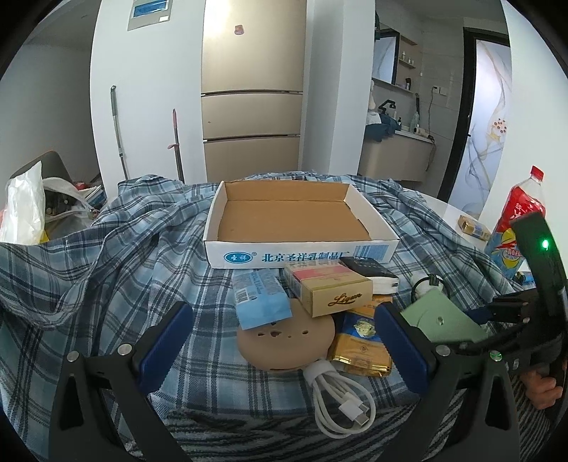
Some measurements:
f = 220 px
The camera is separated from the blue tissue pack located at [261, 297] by 0.165 metres.
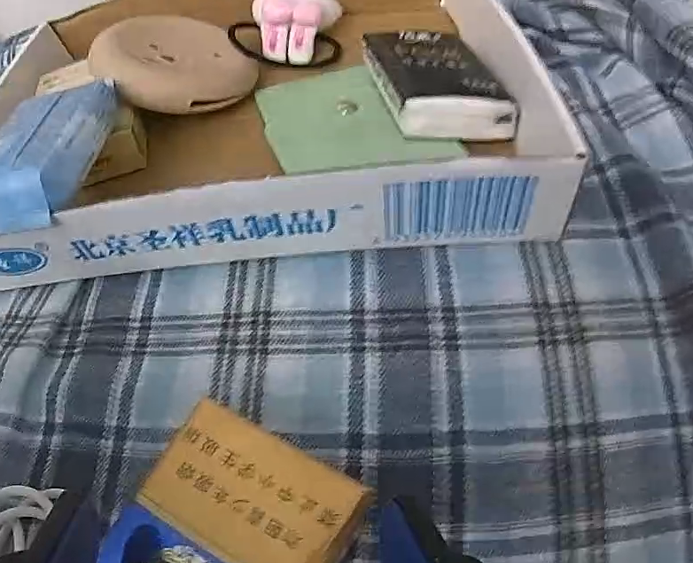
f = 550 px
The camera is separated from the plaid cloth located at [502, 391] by 0.158 metres.
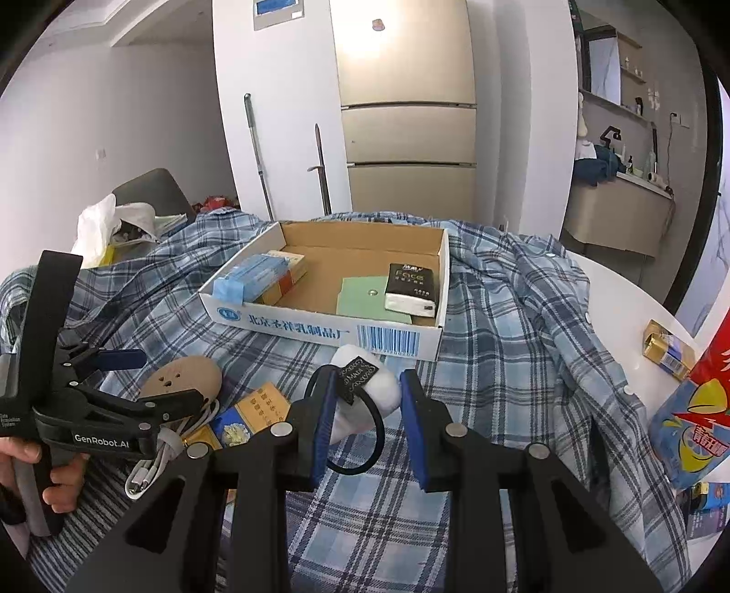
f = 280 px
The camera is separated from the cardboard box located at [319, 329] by 0.234 metres.
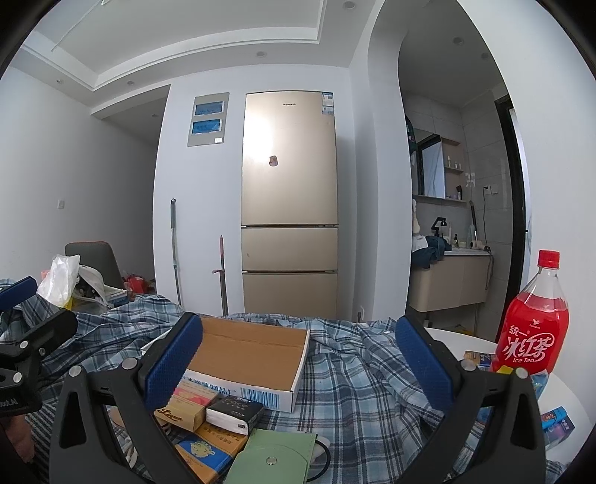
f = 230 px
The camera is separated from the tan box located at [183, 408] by 0.166 metres.
